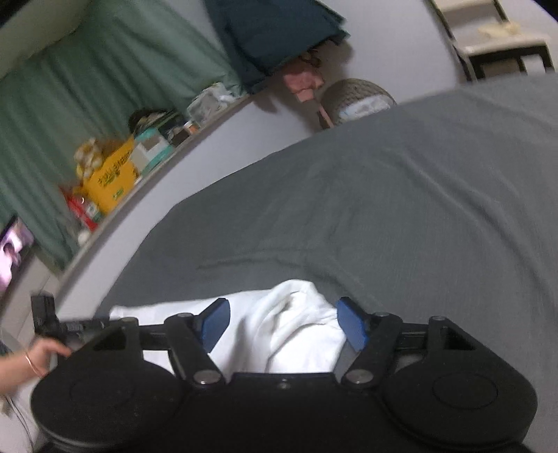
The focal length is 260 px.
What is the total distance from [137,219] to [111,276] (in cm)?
21.0

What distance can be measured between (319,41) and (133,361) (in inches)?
49.68

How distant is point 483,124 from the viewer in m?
0.192

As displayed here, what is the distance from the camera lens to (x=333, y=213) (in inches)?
9.41

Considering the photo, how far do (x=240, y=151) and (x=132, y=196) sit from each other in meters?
0.564

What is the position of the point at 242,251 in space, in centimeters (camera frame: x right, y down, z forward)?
(-4.5, 1.2, 28.8)

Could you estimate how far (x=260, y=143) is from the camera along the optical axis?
48.82 inches

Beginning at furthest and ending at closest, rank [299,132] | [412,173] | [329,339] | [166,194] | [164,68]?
1. [299,132]
2. [164,68]
3. [166,194]
4. [412,173]
5. [329,339]

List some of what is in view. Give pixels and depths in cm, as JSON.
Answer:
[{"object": "yellow box", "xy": [112, 174], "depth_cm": 98.8}]

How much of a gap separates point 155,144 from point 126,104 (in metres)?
0.614

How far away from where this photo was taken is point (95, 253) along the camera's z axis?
639mm

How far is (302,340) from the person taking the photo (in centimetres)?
15.3

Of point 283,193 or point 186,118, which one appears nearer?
point 283,193

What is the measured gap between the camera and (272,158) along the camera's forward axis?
477 millimetres

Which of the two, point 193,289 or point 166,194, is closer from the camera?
point 193,289

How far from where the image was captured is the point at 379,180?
0.233 meters

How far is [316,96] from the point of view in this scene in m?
1.283

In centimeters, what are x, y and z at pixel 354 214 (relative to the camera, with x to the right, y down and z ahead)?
(6.2, -2.3, 22.0)
